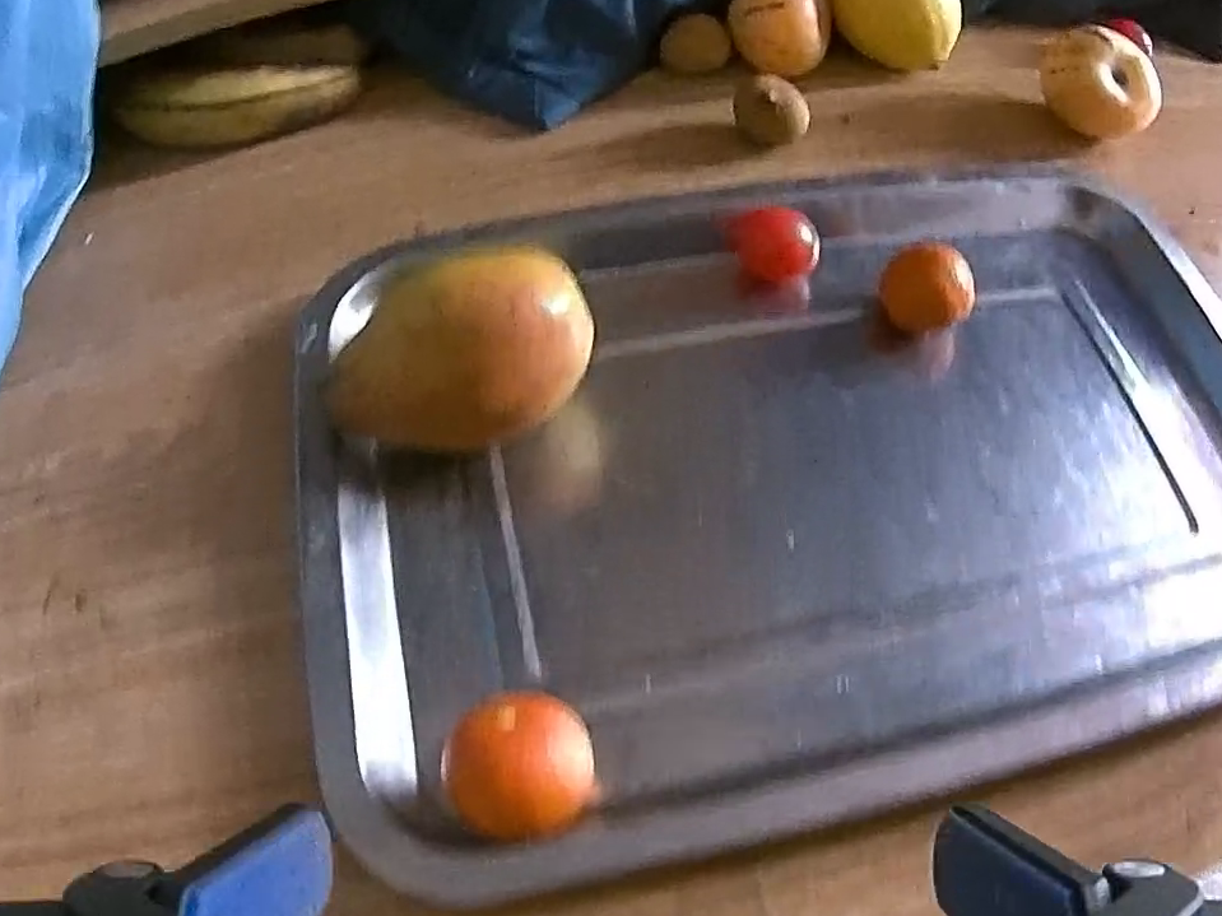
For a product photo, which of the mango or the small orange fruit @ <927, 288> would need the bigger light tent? the mango
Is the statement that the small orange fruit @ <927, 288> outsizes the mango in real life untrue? yes
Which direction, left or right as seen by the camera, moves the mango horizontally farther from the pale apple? left
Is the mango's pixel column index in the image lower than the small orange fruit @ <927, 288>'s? yes
